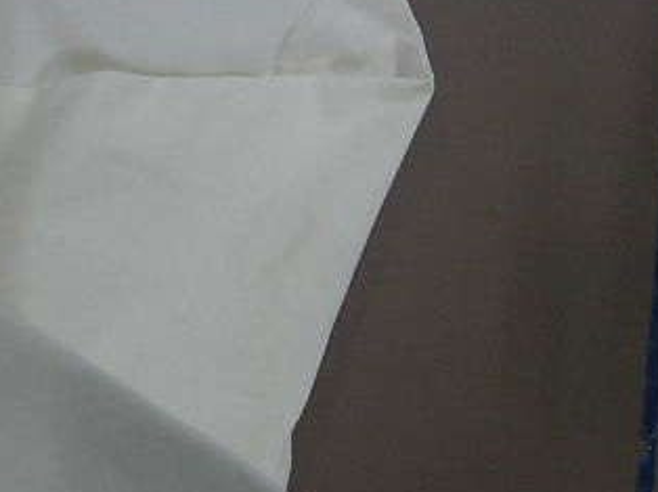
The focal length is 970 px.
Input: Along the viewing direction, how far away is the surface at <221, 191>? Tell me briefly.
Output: Looks like 32.3 centimeters.
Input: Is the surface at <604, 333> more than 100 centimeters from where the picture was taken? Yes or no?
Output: no
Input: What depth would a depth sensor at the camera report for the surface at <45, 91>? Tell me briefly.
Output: Roughly 29.4 centimeters.
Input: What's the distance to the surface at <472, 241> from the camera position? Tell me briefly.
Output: Roughly 37.9 centimeters.
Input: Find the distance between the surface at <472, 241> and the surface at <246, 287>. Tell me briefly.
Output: Roughly 10.1 centimeters in a straight line.
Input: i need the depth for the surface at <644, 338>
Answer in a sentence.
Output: It's about 42.5 centimeters away.
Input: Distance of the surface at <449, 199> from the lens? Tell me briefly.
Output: 37.5 centimeters.
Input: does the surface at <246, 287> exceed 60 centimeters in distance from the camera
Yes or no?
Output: no
